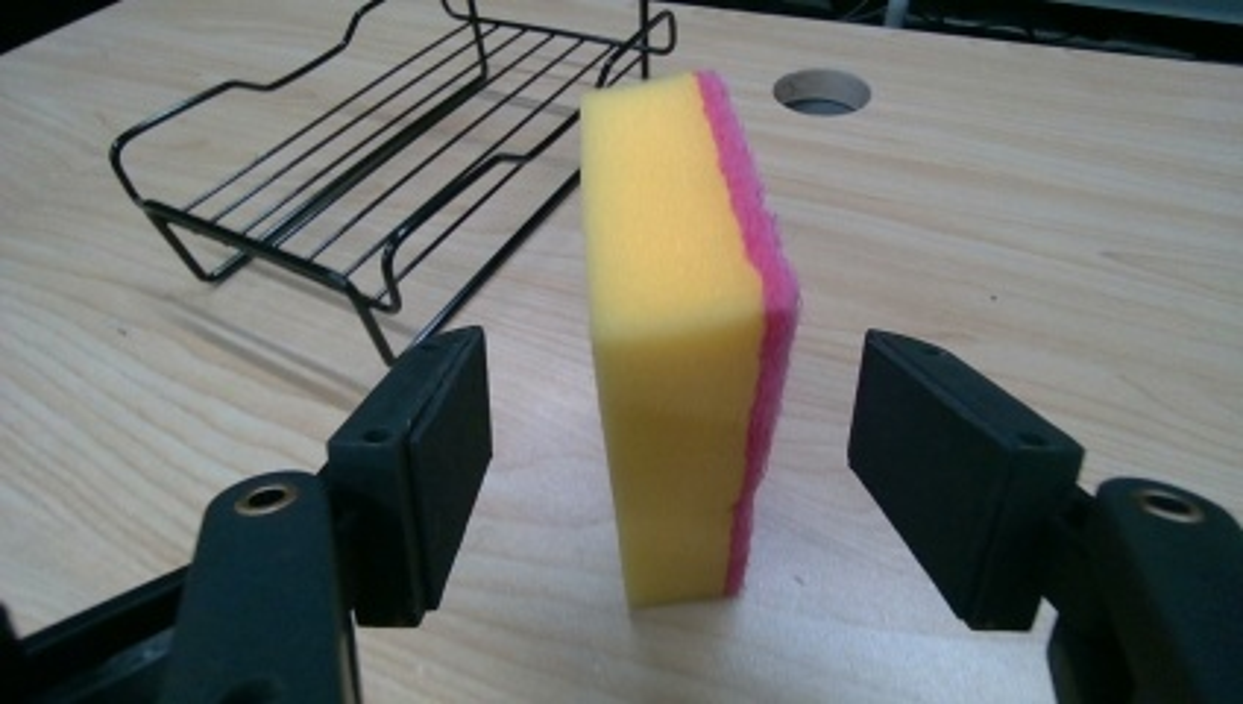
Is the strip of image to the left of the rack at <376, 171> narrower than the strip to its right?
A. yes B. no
A

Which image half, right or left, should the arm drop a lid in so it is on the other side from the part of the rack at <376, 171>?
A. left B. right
B

